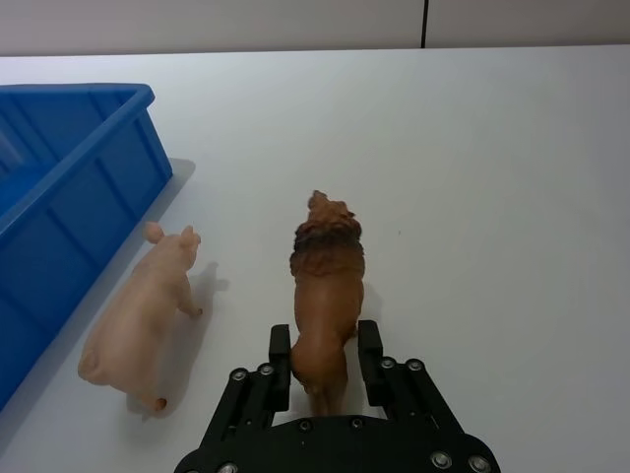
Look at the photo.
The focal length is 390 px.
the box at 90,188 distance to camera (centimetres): 23.6
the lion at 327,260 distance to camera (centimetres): 16.9
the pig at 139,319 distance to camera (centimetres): 17.0
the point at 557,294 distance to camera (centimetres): 21.1
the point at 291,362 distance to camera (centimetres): 15.4
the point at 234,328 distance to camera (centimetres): 21.8
